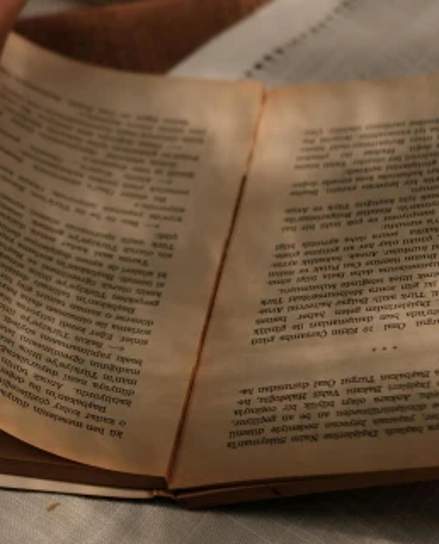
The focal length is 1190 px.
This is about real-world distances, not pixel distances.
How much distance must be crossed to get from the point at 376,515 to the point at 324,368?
5 centimetres

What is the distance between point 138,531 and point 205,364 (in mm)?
65

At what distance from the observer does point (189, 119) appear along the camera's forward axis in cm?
53

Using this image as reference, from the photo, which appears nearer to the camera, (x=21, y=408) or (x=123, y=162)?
(x=21, y=408)

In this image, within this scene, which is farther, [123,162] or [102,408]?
[123,162]

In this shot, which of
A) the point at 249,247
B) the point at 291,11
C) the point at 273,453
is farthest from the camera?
the point at 291,11

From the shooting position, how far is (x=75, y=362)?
44 cm

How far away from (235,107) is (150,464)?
185 millimetres

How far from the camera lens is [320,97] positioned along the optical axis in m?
0.53

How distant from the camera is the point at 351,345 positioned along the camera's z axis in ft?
1.38

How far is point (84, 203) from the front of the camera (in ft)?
1.61

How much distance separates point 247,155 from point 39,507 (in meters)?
0.18

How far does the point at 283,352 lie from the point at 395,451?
2.4 inches

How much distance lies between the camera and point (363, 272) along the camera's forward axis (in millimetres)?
446

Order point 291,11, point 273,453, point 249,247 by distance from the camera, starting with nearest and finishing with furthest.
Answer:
point 273,453 < point 249,247 < point 291,11

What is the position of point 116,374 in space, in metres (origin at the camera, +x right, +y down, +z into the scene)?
(-0.04, 0.04, 0.44)

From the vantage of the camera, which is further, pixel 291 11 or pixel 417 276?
pixel 291 11

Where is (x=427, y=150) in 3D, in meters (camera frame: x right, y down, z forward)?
(0.09, -0.05, 0.49)

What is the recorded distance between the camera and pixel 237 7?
2.03 ft

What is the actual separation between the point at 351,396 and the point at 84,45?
275mm

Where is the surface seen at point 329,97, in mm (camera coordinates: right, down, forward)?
(49, -77, 526)

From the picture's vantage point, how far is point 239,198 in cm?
50

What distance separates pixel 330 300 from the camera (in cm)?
44
